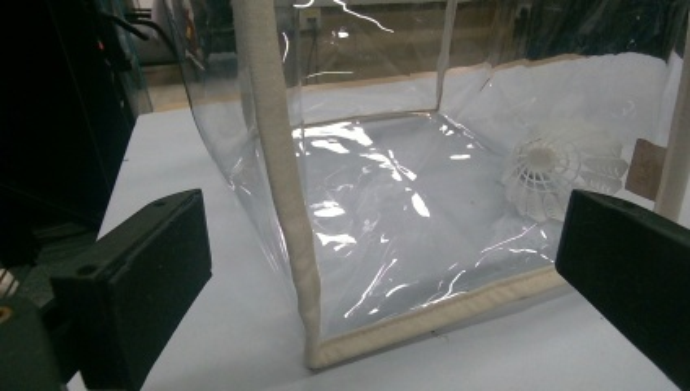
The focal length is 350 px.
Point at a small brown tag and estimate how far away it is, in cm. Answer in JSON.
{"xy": [643, 180], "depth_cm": 19.1}
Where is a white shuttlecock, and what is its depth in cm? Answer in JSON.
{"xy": [563, 158], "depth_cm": 30.3}
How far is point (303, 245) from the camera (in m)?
0.12
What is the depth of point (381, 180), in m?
0.27
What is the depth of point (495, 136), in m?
0.34
